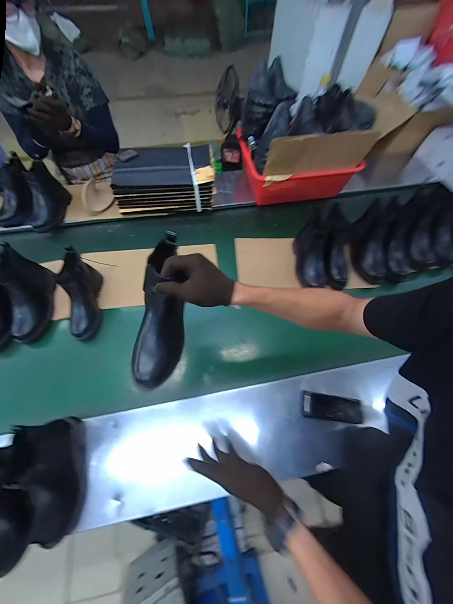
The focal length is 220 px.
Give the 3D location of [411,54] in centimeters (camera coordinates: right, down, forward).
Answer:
(86.9, -116.8, 101.3)

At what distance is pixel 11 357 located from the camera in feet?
2.191

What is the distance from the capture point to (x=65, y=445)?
1.671 ft

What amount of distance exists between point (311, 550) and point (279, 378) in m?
0.372

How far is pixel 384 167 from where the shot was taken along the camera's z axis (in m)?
1.064

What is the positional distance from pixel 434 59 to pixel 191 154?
123.0 centimetres

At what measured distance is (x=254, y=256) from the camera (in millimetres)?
836

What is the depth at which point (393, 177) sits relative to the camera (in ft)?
3.684

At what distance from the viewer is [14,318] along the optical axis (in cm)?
63.7

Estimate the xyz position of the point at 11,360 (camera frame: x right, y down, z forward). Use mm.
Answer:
(-662, 180, 664)

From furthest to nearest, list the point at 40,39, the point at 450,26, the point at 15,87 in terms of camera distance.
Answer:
the point at 450,26
the point at 15,87
the point at 40,39

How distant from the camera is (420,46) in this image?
100.3 cm

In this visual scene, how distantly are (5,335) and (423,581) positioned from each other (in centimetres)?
94.9

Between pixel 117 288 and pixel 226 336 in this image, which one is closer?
pixel 226 336

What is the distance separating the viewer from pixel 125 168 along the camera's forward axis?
79.9 centimetres

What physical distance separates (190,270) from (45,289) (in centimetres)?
65.3

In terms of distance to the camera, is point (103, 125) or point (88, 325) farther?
point (103, 125)

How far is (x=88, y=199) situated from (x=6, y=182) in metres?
0.262

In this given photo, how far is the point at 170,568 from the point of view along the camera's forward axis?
2.642 ft

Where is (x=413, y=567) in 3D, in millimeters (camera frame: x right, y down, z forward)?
(174, 247, 201)

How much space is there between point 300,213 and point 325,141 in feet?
0.926

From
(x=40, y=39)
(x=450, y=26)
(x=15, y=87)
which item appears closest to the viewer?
(x=40, y=39)

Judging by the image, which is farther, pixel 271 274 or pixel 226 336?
pixel 271 274
